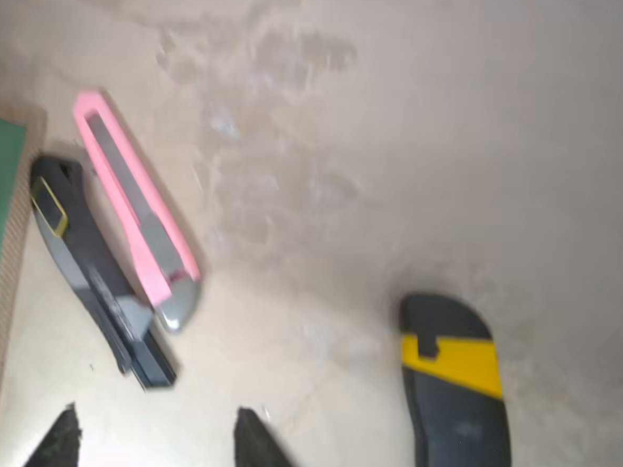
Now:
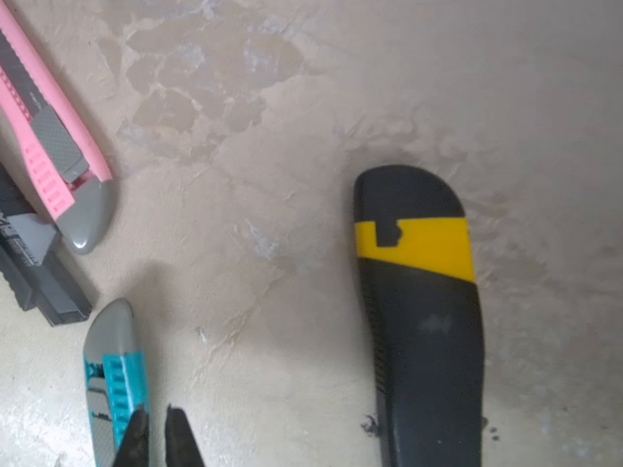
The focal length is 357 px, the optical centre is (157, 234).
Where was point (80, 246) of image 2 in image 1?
[173, 327]
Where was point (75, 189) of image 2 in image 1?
[172, 282]
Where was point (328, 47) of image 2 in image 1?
[379, 187]
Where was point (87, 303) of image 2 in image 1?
[174, 374]
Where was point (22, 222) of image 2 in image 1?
[127, 303]
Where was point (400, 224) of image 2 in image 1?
[438, 340]
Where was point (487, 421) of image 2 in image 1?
out of view
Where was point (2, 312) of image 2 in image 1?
[100, 372]
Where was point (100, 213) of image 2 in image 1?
[189, 303]
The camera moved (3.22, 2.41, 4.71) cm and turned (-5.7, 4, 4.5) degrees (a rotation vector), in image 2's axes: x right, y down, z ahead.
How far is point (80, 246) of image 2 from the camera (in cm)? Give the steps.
Match in image 1: (173, 327)
Lens distortion: small
With the camera's turn undone = (173, 327) rotated by (5.7, -4, -4.5) degrees = (154, 289)
Parallax in x = 154 − 80 = 74 px
Pixels from centre = 154 − 157 = -3 px
Depth = (focal length × move right − pixels from centre × move ahead) ÷ parallax = (357 × 3.22 − (-3) × 4.71) ÷ 74 = (1149.54 − (-14.13)) ÷ 74 = 1163.67 ÷ 74 = 15.7 cm
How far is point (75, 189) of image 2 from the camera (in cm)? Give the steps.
Match in image 1: (172, 282)
Lens distortion: small
With the camera's turn undone = (172, 282) rotated by (5.7, -4, -4.5) degrees = (149, 246)
Parallax in x = 149 − 75 = 74 px
Pixels from centre = 149 − 157 = -8 px
Depth = (focal length × move right − pixels from centre × move ahead) ÷ parallax = (357 × 3.22 − (-8) × 4.71) ÷ 74 = (1149.54 − (-37.68)) ÷ 74 = 1187.22 ÷ 74 = 16.0 cm
